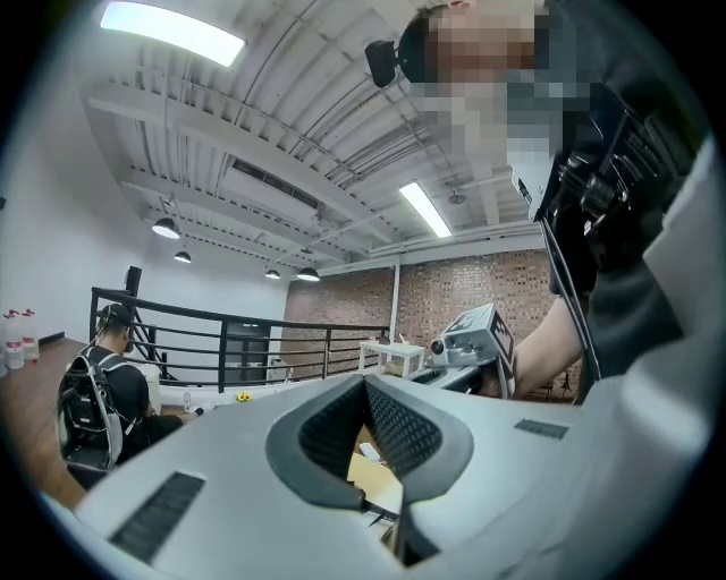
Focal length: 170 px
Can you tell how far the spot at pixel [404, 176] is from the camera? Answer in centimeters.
293.0 centimeters
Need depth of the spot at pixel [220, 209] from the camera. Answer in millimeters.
3267 millimeters
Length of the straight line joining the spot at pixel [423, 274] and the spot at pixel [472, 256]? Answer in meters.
1.465 meters
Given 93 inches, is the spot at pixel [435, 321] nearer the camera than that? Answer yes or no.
No
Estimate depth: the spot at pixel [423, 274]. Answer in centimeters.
493.9 centimeters
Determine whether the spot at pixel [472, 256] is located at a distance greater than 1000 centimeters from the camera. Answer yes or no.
No
